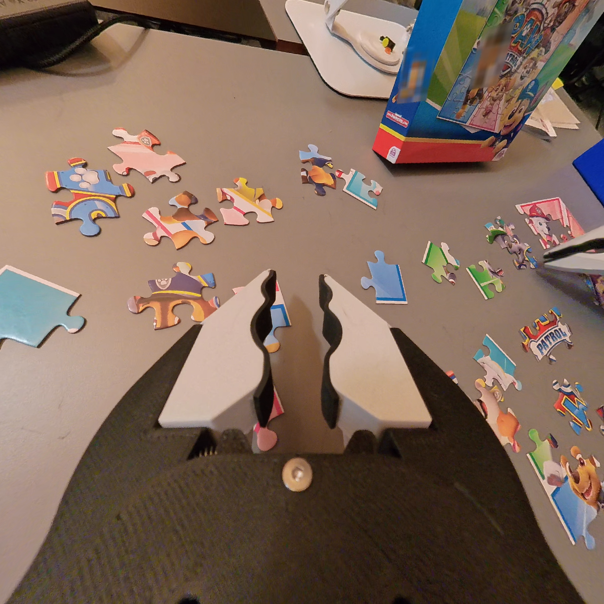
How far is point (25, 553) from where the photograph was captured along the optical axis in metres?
0.107

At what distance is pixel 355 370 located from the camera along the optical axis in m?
0.078

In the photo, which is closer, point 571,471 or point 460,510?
point 460,510

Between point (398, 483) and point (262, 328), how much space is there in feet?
0.202

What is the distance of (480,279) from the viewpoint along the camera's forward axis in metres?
0.258

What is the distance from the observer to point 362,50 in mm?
322

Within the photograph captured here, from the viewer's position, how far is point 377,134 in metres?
0.265

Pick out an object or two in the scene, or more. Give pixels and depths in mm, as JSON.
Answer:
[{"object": "grey table", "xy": [228, 98], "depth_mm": 235}, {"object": "purple cap", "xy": [173, 294], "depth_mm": 161}]

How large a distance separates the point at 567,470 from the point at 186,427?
1.018 ft

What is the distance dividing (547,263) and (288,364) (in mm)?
303

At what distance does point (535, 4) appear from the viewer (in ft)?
0.651

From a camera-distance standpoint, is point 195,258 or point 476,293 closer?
point 195,258

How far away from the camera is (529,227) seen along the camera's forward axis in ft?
1.060

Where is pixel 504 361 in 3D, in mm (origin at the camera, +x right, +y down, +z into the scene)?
(184, 55, 230)

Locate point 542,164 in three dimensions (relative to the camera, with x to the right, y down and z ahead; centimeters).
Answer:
(37.6, -21.4, 39.6)

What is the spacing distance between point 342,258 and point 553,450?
0.241m

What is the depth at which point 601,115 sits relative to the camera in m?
2.760

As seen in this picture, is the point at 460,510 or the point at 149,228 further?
the point at 149,228
